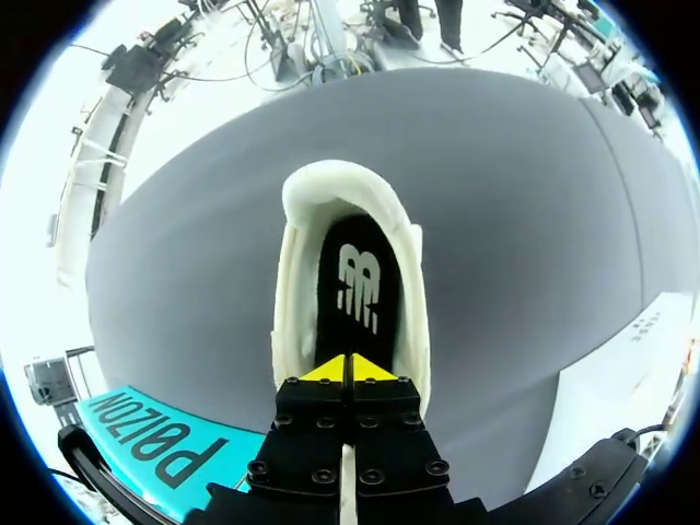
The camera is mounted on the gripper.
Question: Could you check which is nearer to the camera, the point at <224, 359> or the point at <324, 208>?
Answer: the point at <324, 208>

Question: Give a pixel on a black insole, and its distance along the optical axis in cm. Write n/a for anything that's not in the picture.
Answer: <357, 287>, 15.2 cm

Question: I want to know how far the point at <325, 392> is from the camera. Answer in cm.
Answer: 8.1 cm

